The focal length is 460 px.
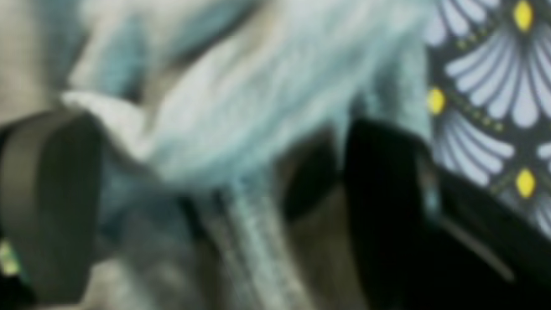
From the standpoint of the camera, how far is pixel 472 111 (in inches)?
4.94

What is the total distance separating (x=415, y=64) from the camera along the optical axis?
0.406 ft

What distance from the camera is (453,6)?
0.125m

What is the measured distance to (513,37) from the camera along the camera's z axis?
0.403 ft

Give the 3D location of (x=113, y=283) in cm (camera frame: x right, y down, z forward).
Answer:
(-4.1, 3.2, 11.0)

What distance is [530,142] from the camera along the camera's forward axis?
0.124m

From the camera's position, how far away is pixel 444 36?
126mm

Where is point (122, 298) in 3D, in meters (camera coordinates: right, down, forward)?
(-0.038, 0.036, 0.110)

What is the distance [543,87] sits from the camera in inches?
4.81

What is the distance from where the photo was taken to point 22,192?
70mm

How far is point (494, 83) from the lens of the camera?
12.4cm

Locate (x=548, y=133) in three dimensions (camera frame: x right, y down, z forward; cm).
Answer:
(6.6, -0.5, 12.3)
